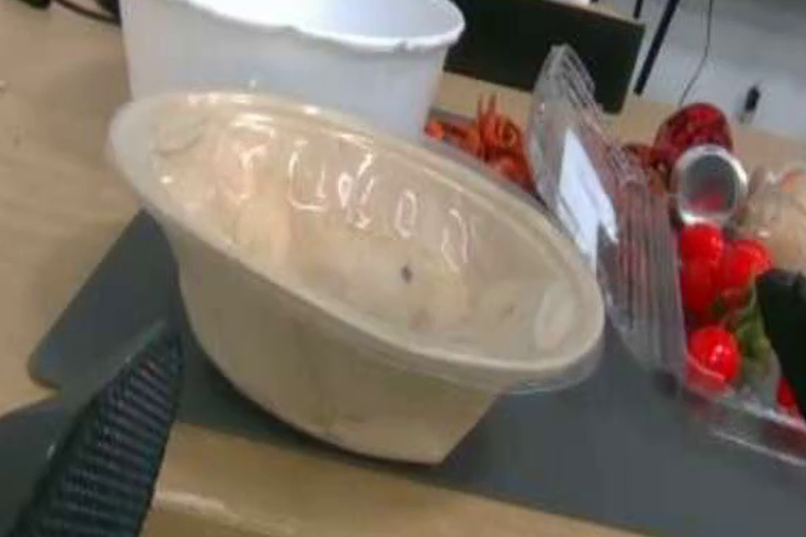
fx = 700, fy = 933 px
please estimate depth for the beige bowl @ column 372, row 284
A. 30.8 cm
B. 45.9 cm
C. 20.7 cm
A
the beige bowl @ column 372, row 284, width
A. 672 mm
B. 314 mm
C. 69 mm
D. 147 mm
D
